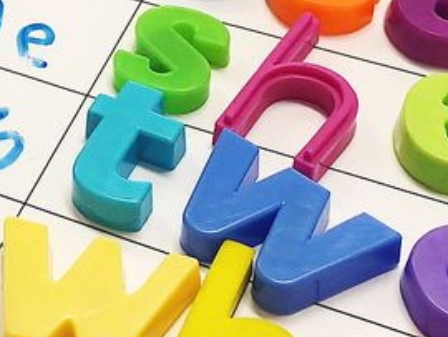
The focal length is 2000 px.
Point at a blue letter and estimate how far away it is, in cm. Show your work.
Pixel: (282, 229)
Edges: (196, 185), (377, 276)
Apparent size = sqrt((377 - 196)^2 + (276 - 185)^2) = 203 px
Actual size: about 3.5 cm
Distance from the camera = focal length * actual size / apparent size = 2000 * 3.5 / 203 = 34.5 cm
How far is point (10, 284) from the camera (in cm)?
33.9
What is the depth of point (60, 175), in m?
0.362
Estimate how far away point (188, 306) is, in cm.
33.8
